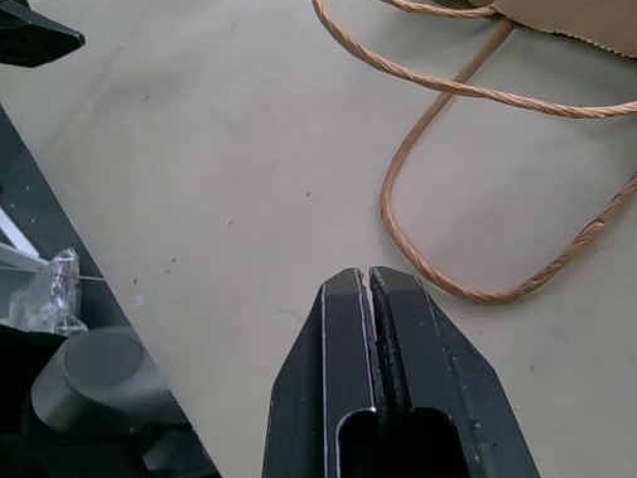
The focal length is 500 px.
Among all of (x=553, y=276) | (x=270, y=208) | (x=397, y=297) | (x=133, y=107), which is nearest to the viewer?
(x=397, y=297)

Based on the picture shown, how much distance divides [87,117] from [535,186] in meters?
0.264

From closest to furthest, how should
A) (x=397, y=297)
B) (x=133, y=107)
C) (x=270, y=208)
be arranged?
(x=397, y=297) → (x=270, y=208) → (x=133, y=107)

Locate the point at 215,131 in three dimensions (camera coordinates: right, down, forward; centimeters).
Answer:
(-5.0, -5.2, 24.3)

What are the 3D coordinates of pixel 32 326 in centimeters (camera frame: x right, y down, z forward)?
(-72.7, 22.2, 126.1)

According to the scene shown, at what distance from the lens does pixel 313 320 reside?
77 millimetres

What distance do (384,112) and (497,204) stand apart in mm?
64

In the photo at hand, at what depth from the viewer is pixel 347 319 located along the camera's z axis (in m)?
0.075

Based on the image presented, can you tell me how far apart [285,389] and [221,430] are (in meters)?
0.119

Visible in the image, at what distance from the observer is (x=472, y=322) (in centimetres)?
14.5

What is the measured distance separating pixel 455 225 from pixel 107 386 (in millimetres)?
312

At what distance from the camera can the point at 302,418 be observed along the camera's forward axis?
0.063 m

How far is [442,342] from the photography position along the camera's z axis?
0.070m

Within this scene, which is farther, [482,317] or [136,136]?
[136,136]

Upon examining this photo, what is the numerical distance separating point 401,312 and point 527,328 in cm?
7.8

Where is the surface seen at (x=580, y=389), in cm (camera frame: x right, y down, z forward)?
(6.8, 3.9, 12.7)

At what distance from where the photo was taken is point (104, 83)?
1.027ft

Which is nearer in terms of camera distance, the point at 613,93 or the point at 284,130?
the point at 613,93

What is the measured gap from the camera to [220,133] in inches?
9.47

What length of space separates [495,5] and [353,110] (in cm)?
6.6

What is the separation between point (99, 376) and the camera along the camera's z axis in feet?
1.219

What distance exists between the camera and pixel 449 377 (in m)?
0.065

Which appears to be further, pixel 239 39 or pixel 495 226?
pixel 239 39
